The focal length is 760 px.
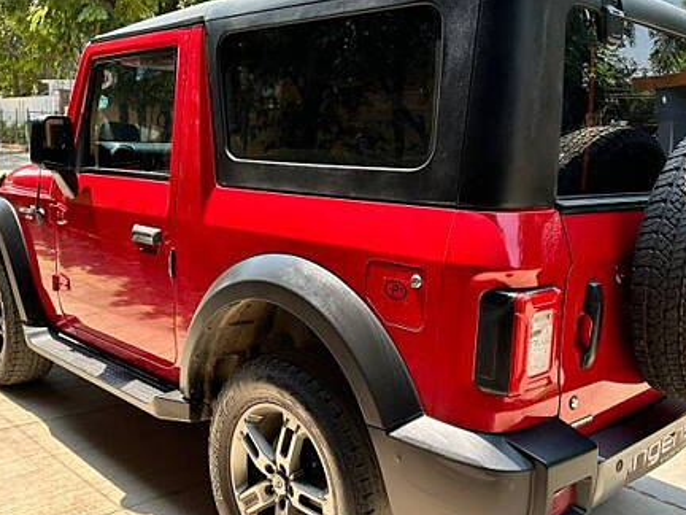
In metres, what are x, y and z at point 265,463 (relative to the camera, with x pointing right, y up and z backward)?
(-0.26, -0.69, -2.52)

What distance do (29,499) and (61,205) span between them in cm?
138

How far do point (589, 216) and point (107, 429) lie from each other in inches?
111

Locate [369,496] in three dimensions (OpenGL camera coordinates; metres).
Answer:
(0.08, -0.69, -2.18)

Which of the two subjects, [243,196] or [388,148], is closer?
[388,148]

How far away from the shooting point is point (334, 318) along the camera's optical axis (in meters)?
2.16

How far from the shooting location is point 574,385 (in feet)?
7.09

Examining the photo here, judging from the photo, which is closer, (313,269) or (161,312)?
(313,269)

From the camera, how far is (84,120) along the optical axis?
367 centimetres

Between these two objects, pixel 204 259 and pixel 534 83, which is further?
pixel 204 259

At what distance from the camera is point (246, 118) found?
269 cm

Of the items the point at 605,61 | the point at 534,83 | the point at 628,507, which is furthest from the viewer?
the point at 628,507

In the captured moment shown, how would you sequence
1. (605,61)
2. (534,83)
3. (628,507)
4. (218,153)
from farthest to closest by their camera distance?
1. (628,507)
2. (218,153)
3. (605,61)
4. (534,83)

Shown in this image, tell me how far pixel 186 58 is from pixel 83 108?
1011 mm

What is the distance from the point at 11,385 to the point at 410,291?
10.6 feet

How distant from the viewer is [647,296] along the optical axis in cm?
219

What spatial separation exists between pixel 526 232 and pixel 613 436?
82 centimetres

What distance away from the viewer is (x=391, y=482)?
6.84 ft

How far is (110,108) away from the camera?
3518mm

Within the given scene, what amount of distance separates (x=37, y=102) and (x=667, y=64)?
30.8m

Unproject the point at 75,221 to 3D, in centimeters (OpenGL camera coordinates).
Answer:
(-126, 17, -358)

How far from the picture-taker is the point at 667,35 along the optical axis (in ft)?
8.94

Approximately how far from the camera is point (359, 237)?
7.22 ft
